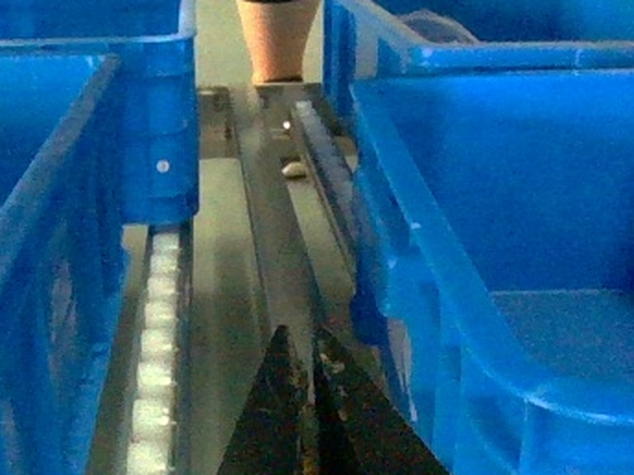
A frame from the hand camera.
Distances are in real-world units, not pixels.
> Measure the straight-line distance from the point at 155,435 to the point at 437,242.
22.6 cm.
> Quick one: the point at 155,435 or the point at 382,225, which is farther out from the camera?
The point at 155,435.
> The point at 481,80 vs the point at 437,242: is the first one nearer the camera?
No.
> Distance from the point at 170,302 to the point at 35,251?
26.2 cm.
